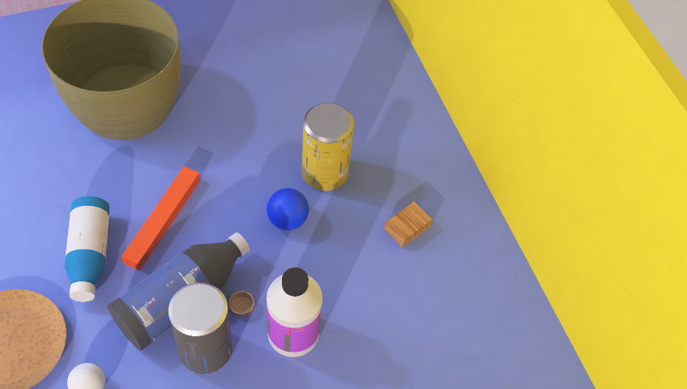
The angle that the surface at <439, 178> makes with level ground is 0°.
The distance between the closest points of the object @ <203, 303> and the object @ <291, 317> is 45 mm.
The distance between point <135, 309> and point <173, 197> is 196 mm.
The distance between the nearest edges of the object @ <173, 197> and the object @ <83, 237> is 20 mm.
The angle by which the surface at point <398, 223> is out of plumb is 90°.
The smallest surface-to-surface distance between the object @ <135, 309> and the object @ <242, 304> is 13 mm.
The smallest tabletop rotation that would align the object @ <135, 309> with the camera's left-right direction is 43°.
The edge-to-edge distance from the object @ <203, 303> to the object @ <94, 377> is 89 mm.
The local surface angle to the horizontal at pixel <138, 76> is 0°.
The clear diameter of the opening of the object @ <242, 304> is 29 mm.
